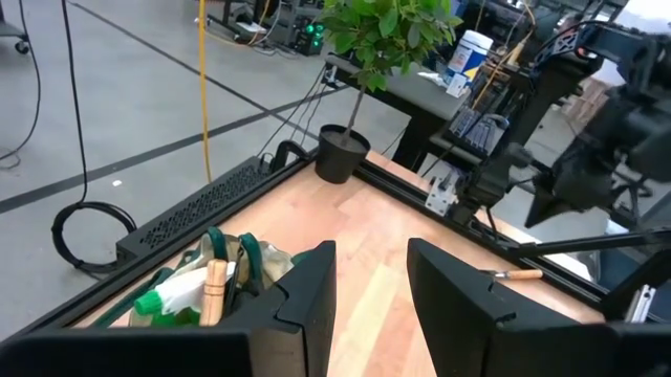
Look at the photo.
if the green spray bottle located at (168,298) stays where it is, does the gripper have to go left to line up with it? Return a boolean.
True
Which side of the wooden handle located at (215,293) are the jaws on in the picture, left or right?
Right.
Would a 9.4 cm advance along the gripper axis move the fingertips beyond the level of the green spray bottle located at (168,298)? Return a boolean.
False
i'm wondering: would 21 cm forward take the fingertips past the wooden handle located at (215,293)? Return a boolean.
True
